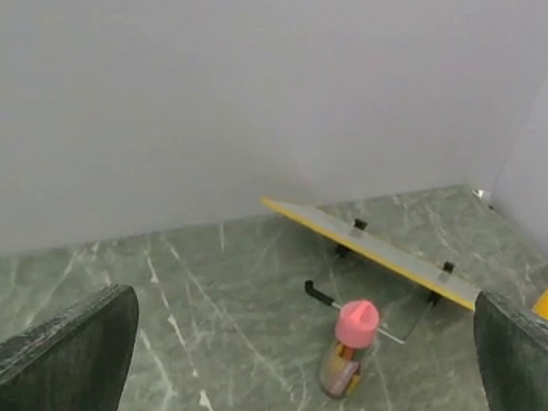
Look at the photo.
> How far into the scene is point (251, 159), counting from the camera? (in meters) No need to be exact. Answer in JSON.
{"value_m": 0.86}
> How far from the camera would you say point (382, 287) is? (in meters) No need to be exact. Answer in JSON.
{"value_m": 0.85}
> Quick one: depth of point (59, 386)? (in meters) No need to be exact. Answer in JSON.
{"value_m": 0.11}
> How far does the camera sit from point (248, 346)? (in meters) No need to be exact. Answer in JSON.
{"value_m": 0.73}
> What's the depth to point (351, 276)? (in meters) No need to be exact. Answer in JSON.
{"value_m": 0.86}
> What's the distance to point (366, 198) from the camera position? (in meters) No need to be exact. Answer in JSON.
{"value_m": 1.01}
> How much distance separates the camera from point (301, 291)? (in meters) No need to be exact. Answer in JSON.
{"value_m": 0.82}
